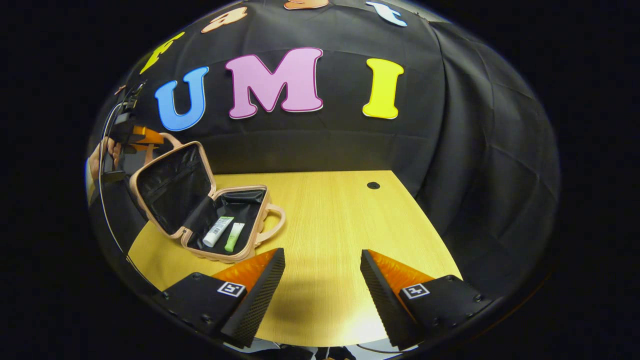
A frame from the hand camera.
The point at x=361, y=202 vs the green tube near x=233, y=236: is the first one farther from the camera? Yes
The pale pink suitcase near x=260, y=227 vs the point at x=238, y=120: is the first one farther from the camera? No
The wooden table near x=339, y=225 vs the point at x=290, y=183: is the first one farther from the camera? No
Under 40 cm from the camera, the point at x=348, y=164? No
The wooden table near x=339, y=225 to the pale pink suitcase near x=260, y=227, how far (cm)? 23.3 cm
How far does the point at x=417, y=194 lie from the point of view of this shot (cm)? 84.2 cm
